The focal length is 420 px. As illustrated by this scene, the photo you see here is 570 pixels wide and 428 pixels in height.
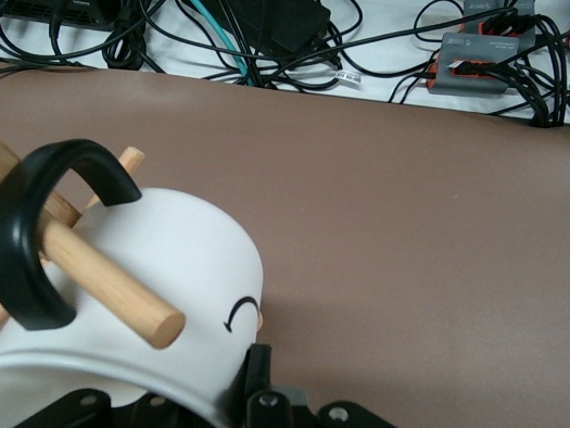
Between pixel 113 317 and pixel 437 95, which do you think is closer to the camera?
pixel 113 317

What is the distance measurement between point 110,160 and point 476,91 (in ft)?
1.670

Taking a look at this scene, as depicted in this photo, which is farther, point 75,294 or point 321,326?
point 321,326

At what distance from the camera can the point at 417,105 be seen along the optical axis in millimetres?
524

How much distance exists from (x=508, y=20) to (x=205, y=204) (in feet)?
1.697

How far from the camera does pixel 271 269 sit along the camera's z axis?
43.9 centimetres

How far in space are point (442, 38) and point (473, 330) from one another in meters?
0.371

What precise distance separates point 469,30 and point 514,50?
64 millimetres

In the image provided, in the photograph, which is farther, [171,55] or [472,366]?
[171,55]

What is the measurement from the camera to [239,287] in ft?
0.490

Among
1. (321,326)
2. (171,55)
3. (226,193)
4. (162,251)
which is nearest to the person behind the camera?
(162,251)

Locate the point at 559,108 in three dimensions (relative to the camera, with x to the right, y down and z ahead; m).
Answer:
(0.337, -0.130, 0.531)

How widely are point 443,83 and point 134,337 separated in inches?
20.05

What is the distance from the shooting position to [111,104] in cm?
47.9

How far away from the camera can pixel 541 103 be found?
0.484 meters

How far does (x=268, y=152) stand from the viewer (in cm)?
48.2

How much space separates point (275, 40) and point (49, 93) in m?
0.271

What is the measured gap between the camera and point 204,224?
15.6 cm

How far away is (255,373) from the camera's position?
13.6 centimetres

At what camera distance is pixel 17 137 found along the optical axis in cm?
45.5

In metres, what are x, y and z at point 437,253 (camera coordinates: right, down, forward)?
(0.165, 0.043, 0.464)

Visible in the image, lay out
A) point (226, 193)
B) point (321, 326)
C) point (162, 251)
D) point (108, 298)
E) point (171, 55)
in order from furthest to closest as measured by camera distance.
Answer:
point (171, 55) > point (226, 193) > point (321, 326) > point (162, 251) > point (108, 298)

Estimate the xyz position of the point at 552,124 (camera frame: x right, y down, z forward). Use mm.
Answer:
(332, -111, 538)
